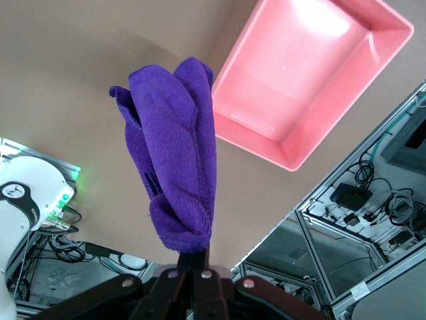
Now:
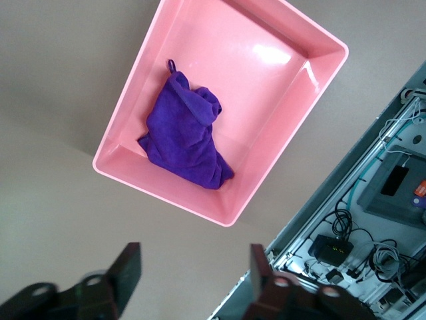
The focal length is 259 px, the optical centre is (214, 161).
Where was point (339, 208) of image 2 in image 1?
[363, 159]
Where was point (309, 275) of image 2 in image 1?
[329, 218]
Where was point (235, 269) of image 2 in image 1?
[284, 206]
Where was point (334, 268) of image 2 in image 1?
[352, 212]
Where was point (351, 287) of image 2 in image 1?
[365, 229]
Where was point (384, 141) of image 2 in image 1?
[416, 95]
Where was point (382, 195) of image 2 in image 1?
[406, 147]
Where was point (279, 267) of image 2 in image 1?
[303, 211]
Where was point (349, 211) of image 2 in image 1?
[372, 162]
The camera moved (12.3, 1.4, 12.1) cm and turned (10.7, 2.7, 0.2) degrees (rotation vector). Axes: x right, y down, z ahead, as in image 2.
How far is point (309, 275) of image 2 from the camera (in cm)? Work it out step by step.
Match in image 1: (329, 218)
Lens distortion: small
Corrected for the turn = (329, 218) rotated by (-10.7, -2.7, -0.2) degrees = (321, 269)
Parallax in x = 321 − 309 = 12 px
Pixels from centre = 321 − 214 = 107 px
Depth = (focal length × move right − pixels from centre × move ahead) ÷ parallax = (259 × 12.3 − 107 × 12.1) ÷ 12 = (3185.7 − 1294.7) ÷ 12 = 1891 ÷ 12 = 157.6 cm
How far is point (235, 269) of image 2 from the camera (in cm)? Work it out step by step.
Match in image 1: (284, 206)
Lens distortion: small
Corrected for the turn = (284, 206) rotated by (-10.7, -2.7, -0.2) degrees = (275, 257)
Parallax in x = 275 − 235 = 40 px
Pixels from centre = 275 − 214 = 61 px
Depth = (focal length × move right − pixels from centre × move ahead) ÷ parallax = (259 × 12.3 − 61 × 12.1) ÷ 40 = (3185.7 − 738.1) ÷ 40 = 2447.6 ÷ 40 = 61.2 cm
